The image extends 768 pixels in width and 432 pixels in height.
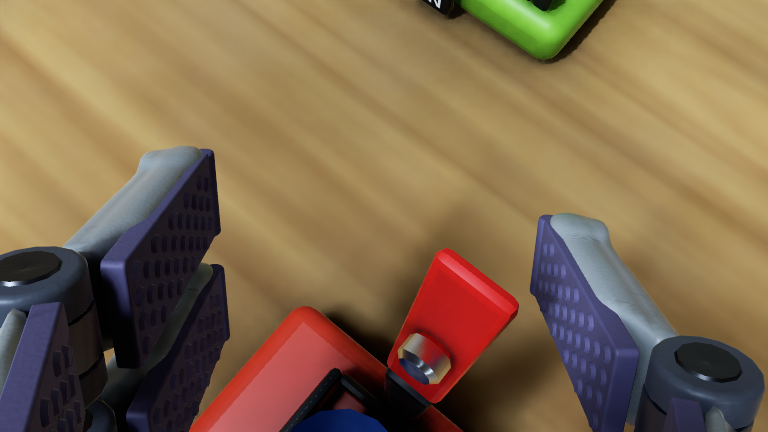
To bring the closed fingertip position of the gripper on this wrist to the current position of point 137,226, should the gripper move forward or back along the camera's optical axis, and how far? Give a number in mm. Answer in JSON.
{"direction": "back", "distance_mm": 28}

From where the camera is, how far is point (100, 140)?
29.1cm

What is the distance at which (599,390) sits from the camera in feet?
0.35

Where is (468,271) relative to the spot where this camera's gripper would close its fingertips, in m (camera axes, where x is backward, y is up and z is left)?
(0.023, 0.005, -0.014)

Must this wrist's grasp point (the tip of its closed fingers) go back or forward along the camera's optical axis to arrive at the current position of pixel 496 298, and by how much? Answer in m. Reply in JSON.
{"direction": "back", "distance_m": 0.025}

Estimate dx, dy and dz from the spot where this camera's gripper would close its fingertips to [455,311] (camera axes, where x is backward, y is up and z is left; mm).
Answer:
(15, -2, -13)

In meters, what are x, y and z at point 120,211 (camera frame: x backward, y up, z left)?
(-0.107, 0.001, 0.041)

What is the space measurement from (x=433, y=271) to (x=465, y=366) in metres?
0.03

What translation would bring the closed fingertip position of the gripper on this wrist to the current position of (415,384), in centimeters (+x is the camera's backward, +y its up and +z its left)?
(-2.9, -2.5, -0.8)

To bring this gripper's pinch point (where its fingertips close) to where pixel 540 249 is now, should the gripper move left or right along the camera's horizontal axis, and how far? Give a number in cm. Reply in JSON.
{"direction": "right", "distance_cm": 3.3}

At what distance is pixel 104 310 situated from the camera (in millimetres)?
103

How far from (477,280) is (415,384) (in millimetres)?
60

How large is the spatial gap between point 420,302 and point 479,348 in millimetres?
13

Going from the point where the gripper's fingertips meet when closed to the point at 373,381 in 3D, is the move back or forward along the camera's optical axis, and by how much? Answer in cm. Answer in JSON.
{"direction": "forward", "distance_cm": 9.8}

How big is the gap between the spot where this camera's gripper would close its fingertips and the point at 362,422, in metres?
0.05

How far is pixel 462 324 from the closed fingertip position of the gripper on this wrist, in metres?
0.02

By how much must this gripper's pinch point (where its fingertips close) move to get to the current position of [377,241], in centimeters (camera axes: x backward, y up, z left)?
(-14.5, 0.4, 0.1)

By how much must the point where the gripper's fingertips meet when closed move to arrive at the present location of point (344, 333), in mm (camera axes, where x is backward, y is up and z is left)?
(-107, -27, 13)

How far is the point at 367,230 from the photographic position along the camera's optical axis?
27.9cm

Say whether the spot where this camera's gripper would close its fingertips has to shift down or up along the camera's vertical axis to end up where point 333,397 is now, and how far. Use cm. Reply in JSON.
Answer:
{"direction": "down", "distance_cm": 4.6}
